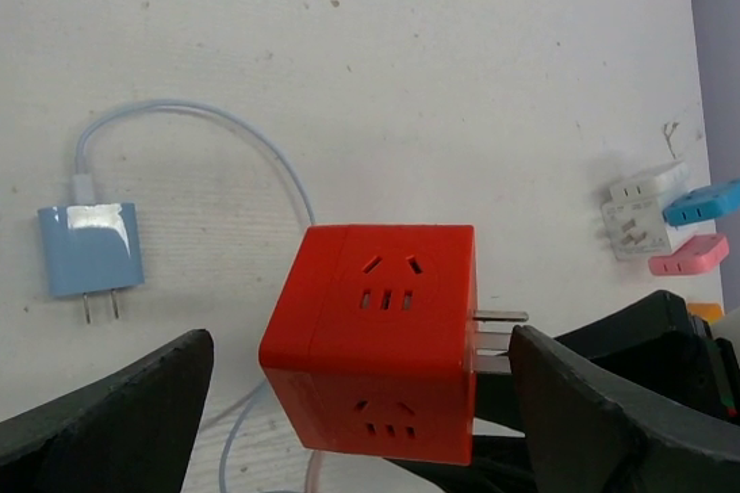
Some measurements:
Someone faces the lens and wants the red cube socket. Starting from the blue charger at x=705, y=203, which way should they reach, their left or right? right
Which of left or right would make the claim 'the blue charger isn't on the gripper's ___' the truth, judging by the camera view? left
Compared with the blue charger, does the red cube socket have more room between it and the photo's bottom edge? no
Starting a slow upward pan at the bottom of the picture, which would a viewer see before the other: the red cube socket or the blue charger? the red cube socket
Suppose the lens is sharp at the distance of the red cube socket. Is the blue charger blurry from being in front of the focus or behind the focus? behind the focus
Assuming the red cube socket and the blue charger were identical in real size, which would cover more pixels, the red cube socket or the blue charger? the red cube socket
